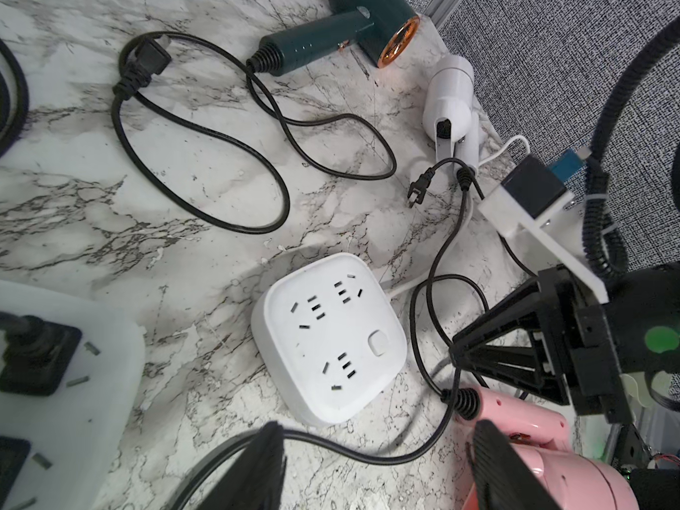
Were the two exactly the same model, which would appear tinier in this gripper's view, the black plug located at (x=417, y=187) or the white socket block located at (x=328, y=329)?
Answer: the black plug
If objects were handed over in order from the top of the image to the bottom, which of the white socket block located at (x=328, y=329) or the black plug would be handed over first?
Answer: the black plug
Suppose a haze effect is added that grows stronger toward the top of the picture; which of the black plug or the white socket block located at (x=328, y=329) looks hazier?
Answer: the black plug
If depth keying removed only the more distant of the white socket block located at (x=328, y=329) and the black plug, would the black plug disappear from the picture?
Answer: yes
